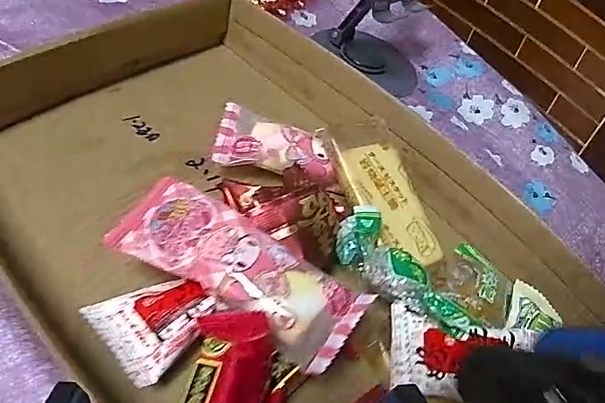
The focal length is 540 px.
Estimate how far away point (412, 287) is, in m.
0.21
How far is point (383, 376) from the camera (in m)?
0.21
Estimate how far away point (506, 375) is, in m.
0.13
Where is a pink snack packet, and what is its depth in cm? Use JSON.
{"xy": [179, 228], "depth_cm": 20.1}
